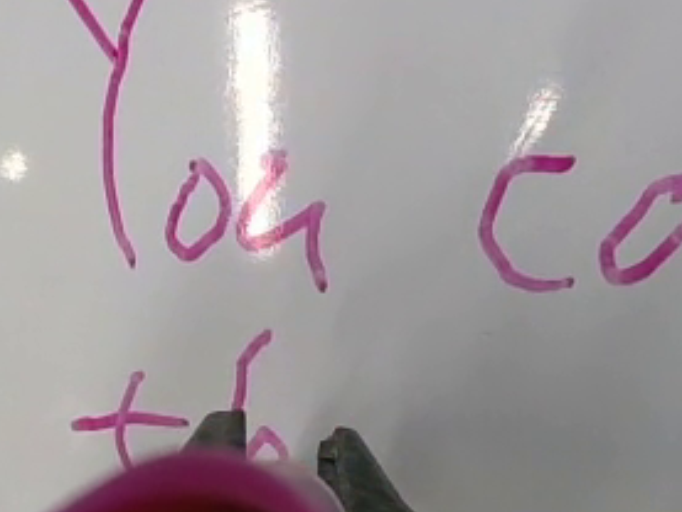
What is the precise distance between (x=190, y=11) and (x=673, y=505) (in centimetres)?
11.8

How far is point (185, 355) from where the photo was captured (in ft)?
0.621

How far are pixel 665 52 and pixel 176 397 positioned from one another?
111mm

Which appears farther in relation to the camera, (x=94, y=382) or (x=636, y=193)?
(x=94, y=382)

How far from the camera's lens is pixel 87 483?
0.208 metres

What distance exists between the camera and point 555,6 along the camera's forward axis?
0.148 meters

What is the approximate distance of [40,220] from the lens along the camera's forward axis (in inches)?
7.63

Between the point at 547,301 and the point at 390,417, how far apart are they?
3.7 centimetres

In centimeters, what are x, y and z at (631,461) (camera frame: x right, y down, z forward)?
(4.8, 3.5, 16.1)

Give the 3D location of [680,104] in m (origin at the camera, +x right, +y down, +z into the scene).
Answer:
(0.050, -0.022, 0.145)

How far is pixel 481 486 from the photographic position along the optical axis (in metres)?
0.173

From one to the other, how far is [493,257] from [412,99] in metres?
0.029

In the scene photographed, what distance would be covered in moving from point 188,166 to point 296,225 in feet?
0.077

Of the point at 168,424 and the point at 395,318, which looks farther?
the point at 168,424

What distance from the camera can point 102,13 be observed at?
0.176 metres

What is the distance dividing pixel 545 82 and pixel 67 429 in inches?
4.89

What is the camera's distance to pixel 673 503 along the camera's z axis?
6.30 inches

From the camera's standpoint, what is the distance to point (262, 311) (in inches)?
7.09

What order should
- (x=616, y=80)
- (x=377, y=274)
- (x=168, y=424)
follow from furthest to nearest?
1. (x=168, y=424)
2. (x=377, y=274)
3. (x=616, y=80)

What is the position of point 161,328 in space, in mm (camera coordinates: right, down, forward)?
(-36, 15, 190)

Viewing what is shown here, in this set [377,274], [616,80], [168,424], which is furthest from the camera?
[168,424]

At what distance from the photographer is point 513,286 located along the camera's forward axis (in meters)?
0.161
